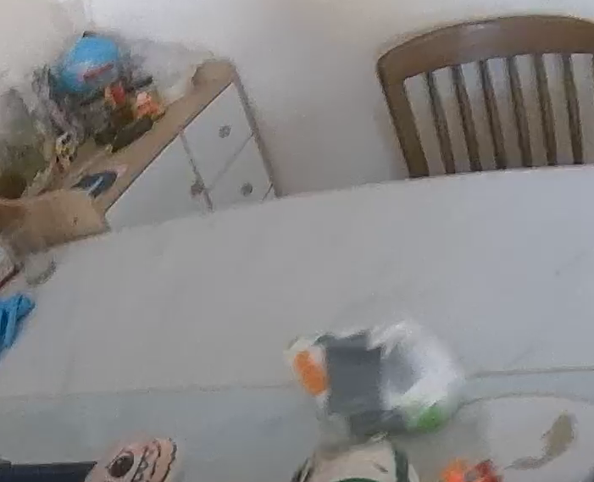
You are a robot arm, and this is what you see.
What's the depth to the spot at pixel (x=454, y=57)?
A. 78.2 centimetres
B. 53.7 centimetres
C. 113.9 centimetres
C

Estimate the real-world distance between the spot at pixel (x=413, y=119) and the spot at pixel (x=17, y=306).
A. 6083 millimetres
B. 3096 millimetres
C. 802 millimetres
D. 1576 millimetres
C

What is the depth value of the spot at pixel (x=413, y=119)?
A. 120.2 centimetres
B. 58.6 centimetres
A

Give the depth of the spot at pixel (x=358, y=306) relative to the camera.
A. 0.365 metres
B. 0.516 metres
B

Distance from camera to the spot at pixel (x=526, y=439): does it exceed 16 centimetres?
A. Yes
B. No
A

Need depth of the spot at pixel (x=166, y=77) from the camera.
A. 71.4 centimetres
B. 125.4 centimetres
B

